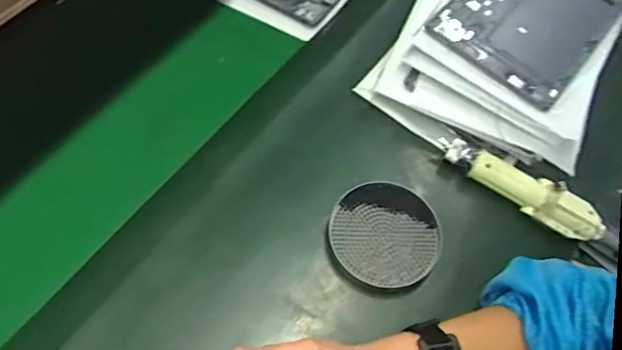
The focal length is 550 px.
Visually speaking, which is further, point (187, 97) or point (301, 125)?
point (187, 97)

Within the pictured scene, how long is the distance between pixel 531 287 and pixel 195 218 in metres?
0.326

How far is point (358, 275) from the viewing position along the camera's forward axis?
1.772 ft

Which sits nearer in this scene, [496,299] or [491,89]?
[496,299]

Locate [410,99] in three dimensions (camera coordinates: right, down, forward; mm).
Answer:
(113, -86, 623)

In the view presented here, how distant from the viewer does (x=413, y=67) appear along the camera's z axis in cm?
62.4

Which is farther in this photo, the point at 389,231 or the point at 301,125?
the point at 301,125

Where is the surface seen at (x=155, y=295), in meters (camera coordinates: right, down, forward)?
(-0.151, 0.117, 0.532)

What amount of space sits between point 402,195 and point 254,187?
0.158 metres

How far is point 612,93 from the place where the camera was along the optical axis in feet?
2.103

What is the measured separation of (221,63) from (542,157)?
0.391m

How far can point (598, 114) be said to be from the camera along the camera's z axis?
62.1 centimetres

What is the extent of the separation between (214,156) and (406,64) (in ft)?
0.792

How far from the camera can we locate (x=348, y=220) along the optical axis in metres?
0.561

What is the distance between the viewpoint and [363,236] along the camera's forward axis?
0.556m

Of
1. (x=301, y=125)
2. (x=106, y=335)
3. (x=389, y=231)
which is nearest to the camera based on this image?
(x=106, y=335)

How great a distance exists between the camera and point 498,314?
48.1 cm

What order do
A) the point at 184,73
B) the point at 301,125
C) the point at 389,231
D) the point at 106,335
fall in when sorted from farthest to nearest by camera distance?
the point at 184,73, the point at 301,125, the point at 389,231, the point at 106,335

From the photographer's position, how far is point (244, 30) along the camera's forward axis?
69.1cm

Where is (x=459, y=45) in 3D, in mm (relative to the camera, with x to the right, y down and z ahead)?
(169, -147, 619)

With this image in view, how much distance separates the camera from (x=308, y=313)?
1.716 feet

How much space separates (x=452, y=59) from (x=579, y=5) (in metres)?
0.248

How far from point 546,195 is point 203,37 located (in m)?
0.446
